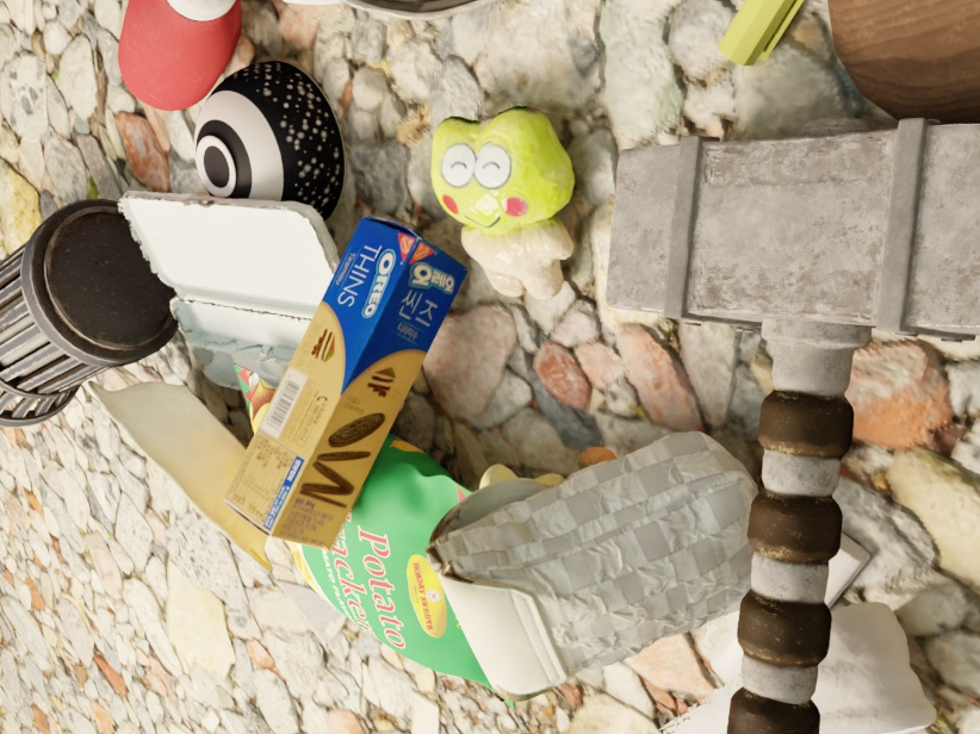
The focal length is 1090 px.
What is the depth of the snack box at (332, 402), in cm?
69.0
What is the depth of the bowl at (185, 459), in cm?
91.1
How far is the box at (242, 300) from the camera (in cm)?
79.6
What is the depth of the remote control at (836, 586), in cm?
60.3
